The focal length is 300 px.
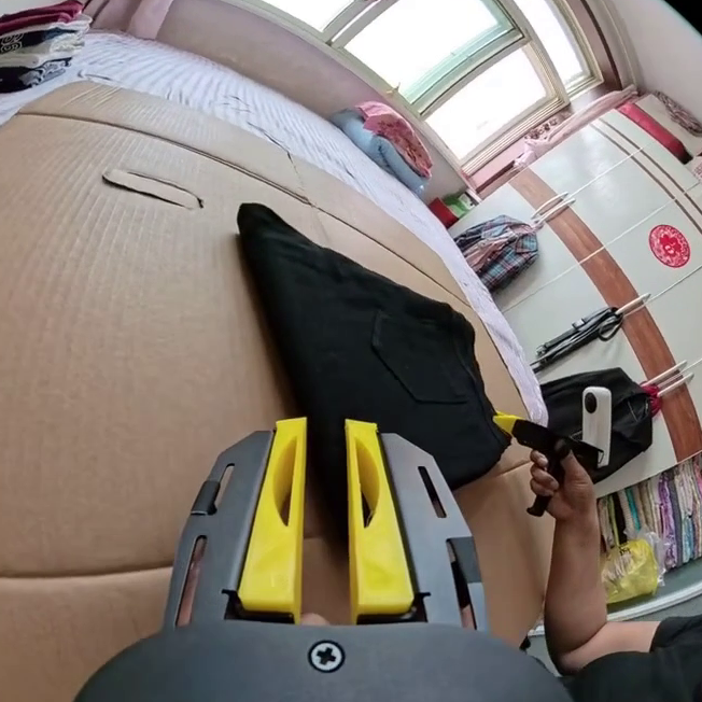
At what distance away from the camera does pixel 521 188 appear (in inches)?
98.96

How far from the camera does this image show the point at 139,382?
0.545ft

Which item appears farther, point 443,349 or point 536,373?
point 536,373

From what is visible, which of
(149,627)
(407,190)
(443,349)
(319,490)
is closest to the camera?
(149,627)

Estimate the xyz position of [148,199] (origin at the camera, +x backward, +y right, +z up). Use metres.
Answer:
(-0.271, -0.210, 0.178)

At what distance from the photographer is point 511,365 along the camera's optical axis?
119.0 cm

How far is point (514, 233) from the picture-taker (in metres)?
2.320

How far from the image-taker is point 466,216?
284.9 cm

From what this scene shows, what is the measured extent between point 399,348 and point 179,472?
27.6 centimetres

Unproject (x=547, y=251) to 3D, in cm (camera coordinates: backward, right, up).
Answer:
(-229.1, 165.4, 91.3)

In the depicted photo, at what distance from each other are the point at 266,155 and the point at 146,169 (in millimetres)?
349

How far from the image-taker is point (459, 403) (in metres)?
0.383

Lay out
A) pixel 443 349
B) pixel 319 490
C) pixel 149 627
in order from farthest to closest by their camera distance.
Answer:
pixel 443 349
pixel 319 490
pixel 149 627

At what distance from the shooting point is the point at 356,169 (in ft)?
4.168

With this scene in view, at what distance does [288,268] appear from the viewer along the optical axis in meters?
0.305

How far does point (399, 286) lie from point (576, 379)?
206.2 cm

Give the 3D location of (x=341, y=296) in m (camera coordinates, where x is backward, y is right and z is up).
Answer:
(-0.346, -0.010, 0.062)

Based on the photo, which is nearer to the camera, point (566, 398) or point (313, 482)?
point (313, 482)

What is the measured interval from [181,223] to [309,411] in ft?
0.805

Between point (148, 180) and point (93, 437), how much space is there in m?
0.317

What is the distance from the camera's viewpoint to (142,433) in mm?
150

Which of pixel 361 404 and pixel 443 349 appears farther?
pixel 443 349

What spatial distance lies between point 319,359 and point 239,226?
0.192 m
